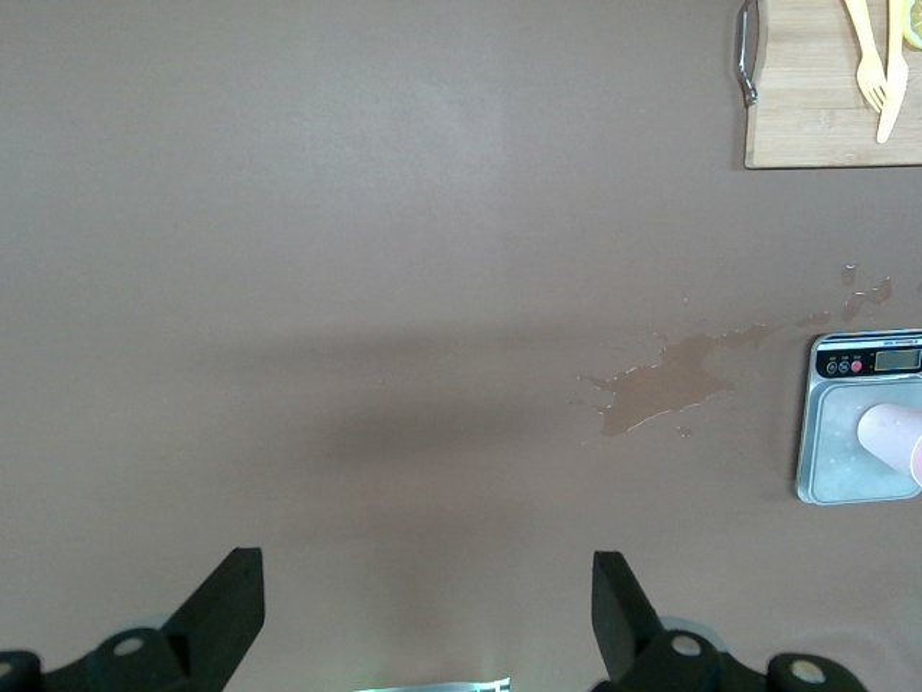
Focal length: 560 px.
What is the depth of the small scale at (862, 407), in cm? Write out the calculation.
True size ~ 19.7 cm
Edges: (859, 333), (859, 502)
Size in pixels = 502 - 333 = 169 px
Distance = focal length * true size / size in pixels = 560 * 19.7 / 169 = 65.3 cm
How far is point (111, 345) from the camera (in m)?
0.553
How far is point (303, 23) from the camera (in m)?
0.505
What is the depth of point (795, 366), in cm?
63.0
